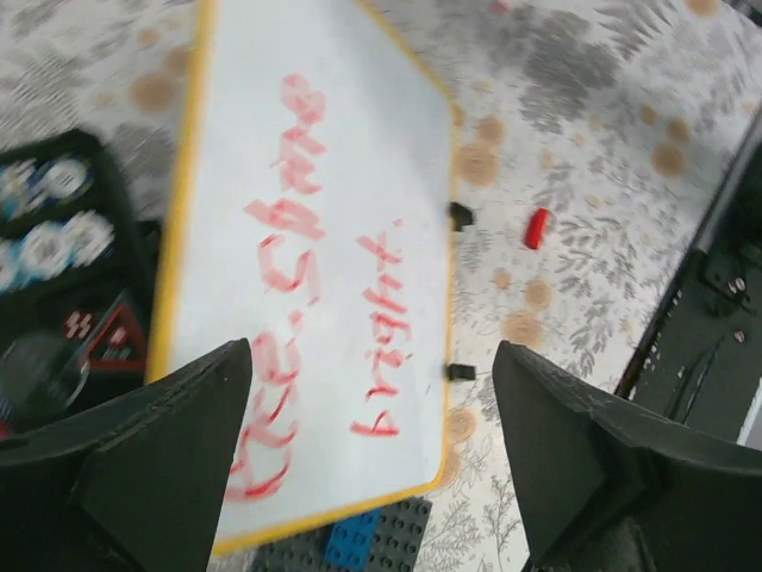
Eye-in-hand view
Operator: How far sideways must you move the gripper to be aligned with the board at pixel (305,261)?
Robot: left: 3.9 cm
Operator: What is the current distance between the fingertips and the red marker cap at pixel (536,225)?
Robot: 39.9 cm
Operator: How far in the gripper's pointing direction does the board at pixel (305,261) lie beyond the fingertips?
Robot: 12.3 cm
